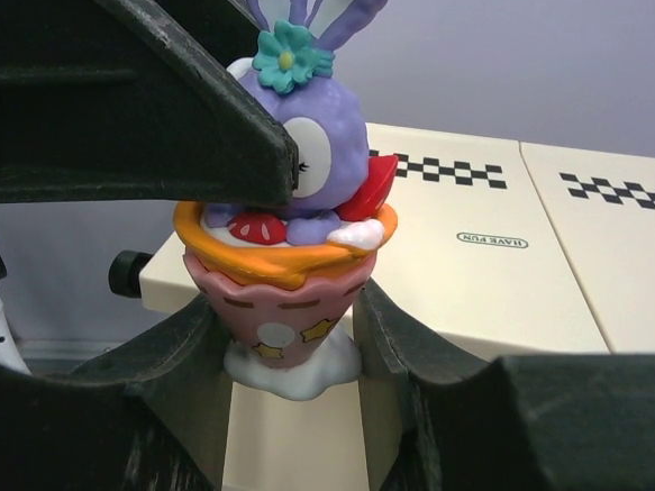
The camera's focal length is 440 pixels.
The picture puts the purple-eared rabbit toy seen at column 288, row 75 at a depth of 83 millimetres.
